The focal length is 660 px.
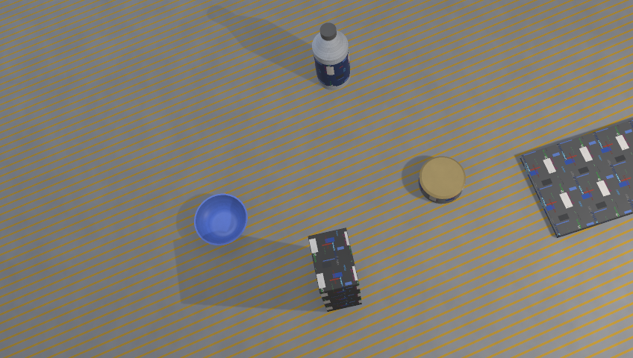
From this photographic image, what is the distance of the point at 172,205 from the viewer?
1286 millimetres

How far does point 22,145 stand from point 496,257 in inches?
38.02

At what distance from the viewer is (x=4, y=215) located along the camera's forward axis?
1309 mm

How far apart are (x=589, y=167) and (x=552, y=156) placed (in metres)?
0.067

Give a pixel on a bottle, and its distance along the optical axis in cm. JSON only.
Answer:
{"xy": [331, 57], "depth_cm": 123.7}

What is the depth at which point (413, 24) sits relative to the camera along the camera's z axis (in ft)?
4.550

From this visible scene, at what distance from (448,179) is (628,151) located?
0.338 metres

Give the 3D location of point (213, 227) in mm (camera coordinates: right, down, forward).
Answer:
(-196, 91, 1258)

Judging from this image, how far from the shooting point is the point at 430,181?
1220 millimetres

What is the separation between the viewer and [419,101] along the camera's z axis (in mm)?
1321

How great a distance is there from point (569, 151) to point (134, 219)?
0.835m

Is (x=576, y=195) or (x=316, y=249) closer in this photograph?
(x=316, y=249)

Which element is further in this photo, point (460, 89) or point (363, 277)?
point (460, 89)

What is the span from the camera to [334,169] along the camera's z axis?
128.3 cm

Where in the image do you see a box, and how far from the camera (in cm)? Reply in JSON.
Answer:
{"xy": [335, 269], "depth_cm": 103.9}

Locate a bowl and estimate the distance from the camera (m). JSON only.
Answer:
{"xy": [220, 219], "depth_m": 1.262}

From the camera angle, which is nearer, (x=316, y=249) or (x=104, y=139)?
(x=316, y=249)

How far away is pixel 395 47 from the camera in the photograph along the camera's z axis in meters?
1.371

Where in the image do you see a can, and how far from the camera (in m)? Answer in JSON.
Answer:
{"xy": [442, 180], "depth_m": 1.219}

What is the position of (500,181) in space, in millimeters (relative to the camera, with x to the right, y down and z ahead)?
(345, 5, 1245)

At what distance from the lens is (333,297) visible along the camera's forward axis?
1.084 metres
